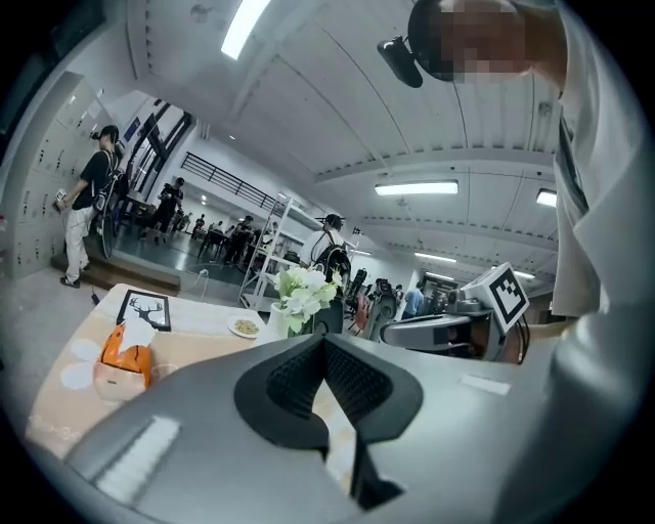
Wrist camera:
How far back from the lens is point 238,252? Answer: 3.8 m
Find which of point 209,254 and point 261,337 lies farther from the camera. Answer: Point 209,254
how far away is point 244,310 from the camera in this shot Answer: 0.7 m
Find the real distance, not the image one, between point 209,254 and point 263,130. Answer: 3.3 m
From the viewpoint of this shot, is point 263,130 under 4 m away? Answer: Yes
How far is point 232,305 from point 244,310? Answer: 2.0 m
